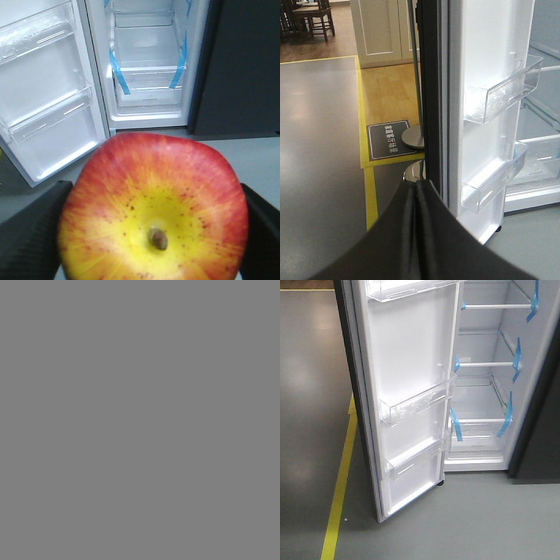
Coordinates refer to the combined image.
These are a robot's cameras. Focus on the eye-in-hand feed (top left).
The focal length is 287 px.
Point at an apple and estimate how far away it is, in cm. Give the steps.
Position in the image: (154, 208)
Endpoints: (64, 206), (247, 206)
Span in pixels = 247 - 64 = 183 px
Actual span ≈ 6.0 cm
Distance from the camera = focal length * actual span / span in pixels = 287 * 6.0 / 183 = 9.4 cm
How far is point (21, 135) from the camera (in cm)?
85.6
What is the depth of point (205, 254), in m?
0.091
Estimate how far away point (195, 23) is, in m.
0.958
